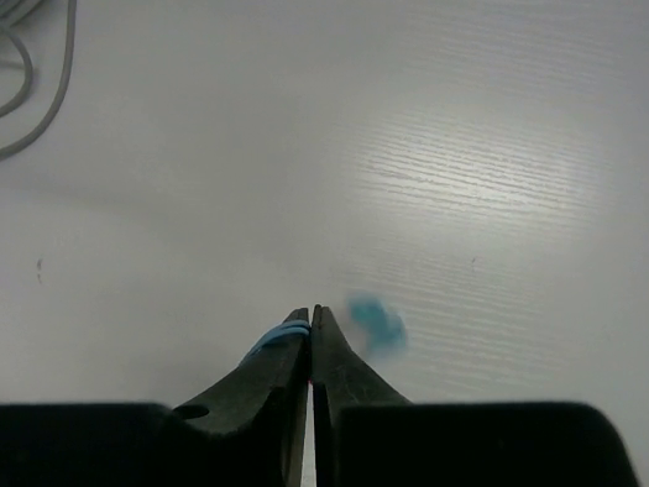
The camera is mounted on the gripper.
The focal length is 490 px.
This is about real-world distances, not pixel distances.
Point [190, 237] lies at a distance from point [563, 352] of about 217 millimeters.
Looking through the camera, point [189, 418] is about 72 millimeters away.
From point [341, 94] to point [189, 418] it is 240 millimeters.
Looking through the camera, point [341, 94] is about 282 millimeters away.
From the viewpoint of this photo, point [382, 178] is 277 millimeters away.
